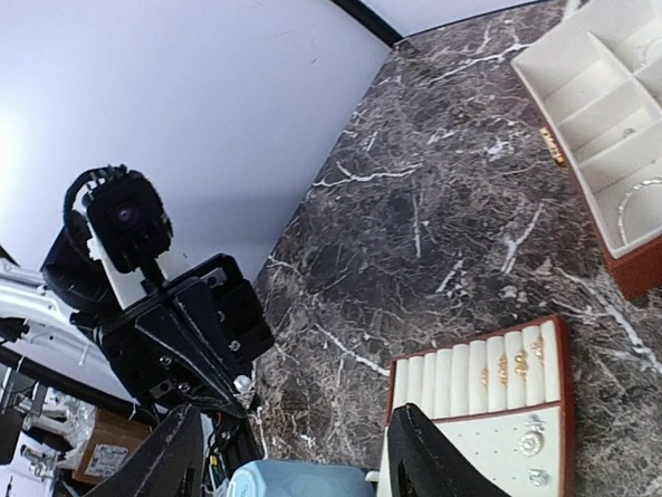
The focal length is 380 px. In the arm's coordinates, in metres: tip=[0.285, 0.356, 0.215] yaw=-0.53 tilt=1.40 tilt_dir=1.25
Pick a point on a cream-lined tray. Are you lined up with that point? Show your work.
Cream-lined tray: at (591, 73)
Spot straight below the gripper: (540, 459)
Offset right in the picture: about 0.202 m
Offset up in the picture: about 0.263 m
Picture right, in the arm's axes = (cos(yaw), sin(yaw)) = (cos(-0.53), sin(-0.53)) = (0.863, -0.506)
Picture up, in the arm's axes = (-sin(yaw), cos(yaw)) = (0.506, 0.863)
Move = offset right * picture right + offset up * picture up = 0.202 * (0.863, -0.506) + 0.263 * (0.506, 0.863) = (0.307, 0.125) m
Goal = tip + move = (0.285, 0.356) + (0.307, 0.125) = (0.592, 0.481) m
Length of the move = sqrt(0.307^2 + 0.125^2) = 0.331 m
Lined up (within 0.02 m)? 0.331 >= 0.02, so no
